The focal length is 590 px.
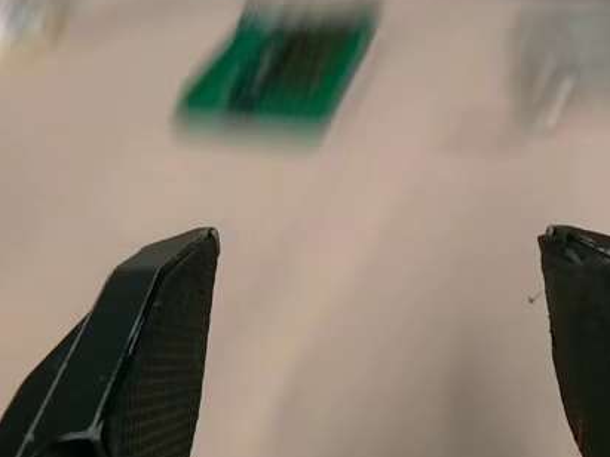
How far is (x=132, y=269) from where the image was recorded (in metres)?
0.078

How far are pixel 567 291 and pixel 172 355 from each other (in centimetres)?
5.9

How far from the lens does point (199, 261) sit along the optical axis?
3.57 inches

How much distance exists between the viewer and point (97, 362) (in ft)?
0.208

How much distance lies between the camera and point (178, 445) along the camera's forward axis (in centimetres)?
7.8

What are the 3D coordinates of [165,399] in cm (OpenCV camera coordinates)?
(-1.7, 2.1, 7.2)

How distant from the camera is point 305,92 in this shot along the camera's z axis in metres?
0.377

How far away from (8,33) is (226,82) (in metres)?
0.193

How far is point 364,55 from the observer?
0.413m

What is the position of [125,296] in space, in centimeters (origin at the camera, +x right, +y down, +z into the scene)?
(-2.2, 0.8, 7.2)

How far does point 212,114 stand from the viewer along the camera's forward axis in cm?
39.0

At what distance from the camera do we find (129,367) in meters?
0.064

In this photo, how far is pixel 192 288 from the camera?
3.41 inches

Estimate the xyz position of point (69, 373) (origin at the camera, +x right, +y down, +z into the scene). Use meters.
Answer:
(-0.025, 0.015, 0.063)

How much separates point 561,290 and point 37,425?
0.245ft
